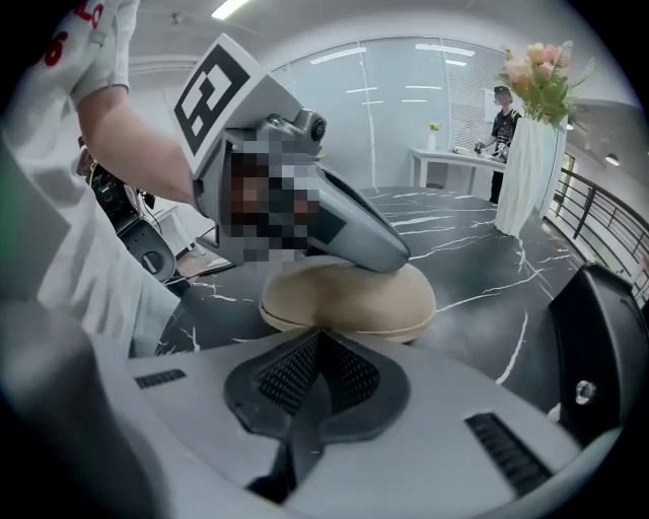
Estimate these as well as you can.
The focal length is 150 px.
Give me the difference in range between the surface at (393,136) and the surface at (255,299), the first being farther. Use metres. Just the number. 1.537
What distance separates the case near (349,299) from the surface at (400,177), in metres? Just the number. 2.574
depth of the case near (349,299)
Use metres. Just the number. 0.105
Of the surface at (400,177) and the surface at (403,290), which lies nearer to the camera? surface at (403,290)
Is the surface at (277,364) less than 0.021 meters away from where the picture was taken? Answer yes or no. no
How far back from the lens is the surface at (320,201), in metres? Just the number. 0.094
